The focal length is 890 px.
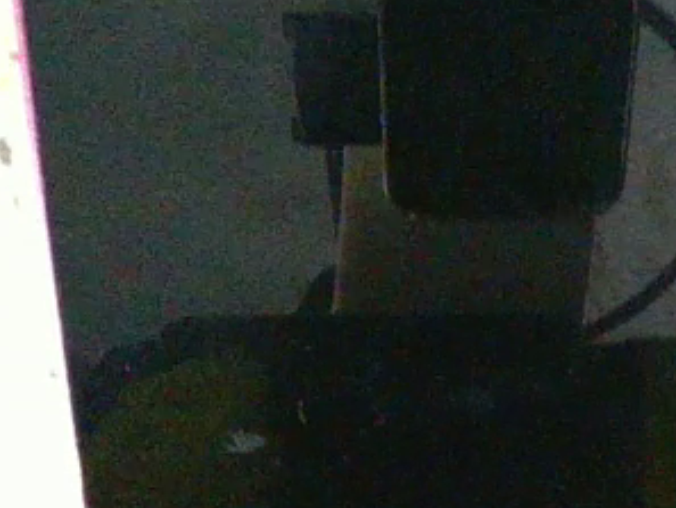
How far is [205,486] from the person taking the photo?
0.09 meters

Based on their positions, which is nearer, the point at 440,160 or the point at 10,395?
the point at 440,160

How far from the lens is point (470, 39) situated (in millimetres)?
75

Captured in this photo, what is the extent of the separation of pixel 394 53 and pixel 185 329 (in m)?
0.03

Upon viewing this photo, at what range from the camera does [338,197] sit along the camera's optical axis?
80mm

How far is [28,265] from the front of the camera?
0.16m

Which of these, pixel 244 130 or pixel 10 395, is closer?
pixel 244 130

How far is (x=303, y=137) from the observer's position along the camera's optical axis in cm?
7.9

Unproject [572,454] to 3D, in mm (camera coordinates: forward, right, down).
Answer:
(81, 22, 19)

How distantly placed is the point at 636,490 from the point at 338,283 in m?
0.03

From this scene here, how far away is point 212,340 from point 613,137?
0.132 ft

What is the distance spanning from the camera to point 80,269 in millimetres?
83

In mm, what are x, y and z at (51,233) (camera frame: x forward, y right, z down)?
(83, -25, -2)

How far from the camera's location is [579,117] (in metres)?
0.07

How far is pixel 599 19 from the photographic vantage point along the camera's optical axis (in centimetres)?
7.3

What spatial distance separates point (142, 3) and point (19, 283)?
9.8 centimetres

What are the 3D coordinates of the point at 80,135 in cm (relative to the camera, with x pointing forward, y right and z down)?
(8.1, -2.2, -1.0)

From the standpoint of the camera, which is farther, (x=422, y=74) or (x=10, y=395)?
(x=10, y=395)

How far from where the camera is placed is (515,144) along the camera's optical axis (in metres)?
0.08

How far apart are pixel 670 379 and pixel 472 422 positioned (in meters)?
0.02
